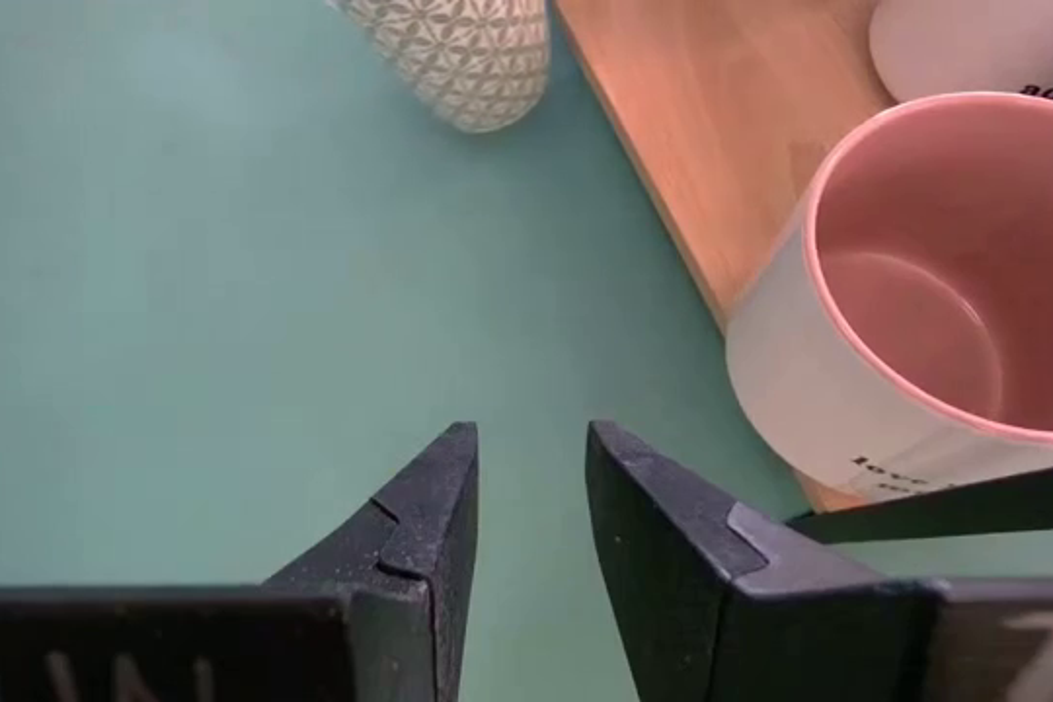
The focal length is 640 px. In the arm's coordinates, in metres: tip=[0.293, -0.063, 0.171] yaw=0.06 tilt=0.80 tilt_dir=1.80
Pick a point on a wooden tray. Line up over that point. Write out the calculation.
Wooden tray: at (734, 80)
Where the gripper would land: (581, 567)
Gap right in the image ≈ 0.084 m
Gap up in the image ≈ 0.209 m
Image right, in the arm's axes = (cos(yaw), sin(yaw)) = (cos(0.06), sin(0.06)) = (0.998, 0.060)
Image up, in the arm's axes = (-sin(yaw), cos(yaw)) = (-0.060, 0.998)
Move = gap right × image right + gap up × image up = 0.084 × (0.998, 0.060) + 0.209 × (-0.060, 0.998) = (0.071, 0.214) m
Goal = tip + move = (0.293, -0.063) + (0.071, 0.214) = (0.364, 0.151) m
Length of the move = √(0.071² + 0.214²) = 0.225 m
Lined up before the move (within 0.02 m)? 0.225 ≥ 0.02, so no
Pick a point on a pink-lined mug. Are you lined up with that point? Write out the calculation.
Pink-lined mug: at (921, 330)
Where the gripper would land: (581, 567)
Gap right in the image ≈ 0.127 m
Gap up in the image ≈ 0.073 m
Image right, in the arm's axes = (cos(yaw), sin(yaw)) = (cos(0.06), sin(0.06)) = (0.998, 0.060)
Image up, in the arm's axes = (-sin(yaw), cos(yaw)) = (-0.060, 0.998)
Move = gap right × image right + gap up × image up = 0.127 × (0.998, 0.060) + 0.073 × (-0.060, 0.998) = (0.122, 0.080) m
Goal = tip + move = (0.293, -0.063) + (0.122, 0.080) = (0.415, 0.017) m
Length of the move = √(0.122² + 0.080²) = 0.146 m
Lined up (within 0.02 m)? 0.146 ≥ 0.02, so no
